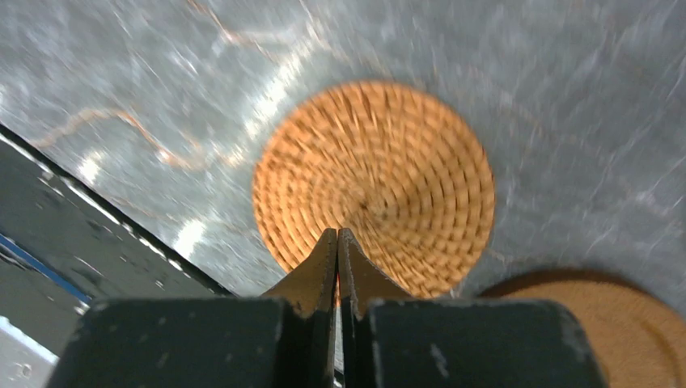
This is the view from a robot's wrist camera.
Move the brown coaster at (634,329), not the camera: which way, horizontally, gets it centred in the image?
left
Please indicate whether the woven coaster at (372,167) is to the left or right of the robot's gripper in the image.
right
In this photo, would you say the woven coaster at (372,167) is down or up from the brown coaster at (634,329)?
up
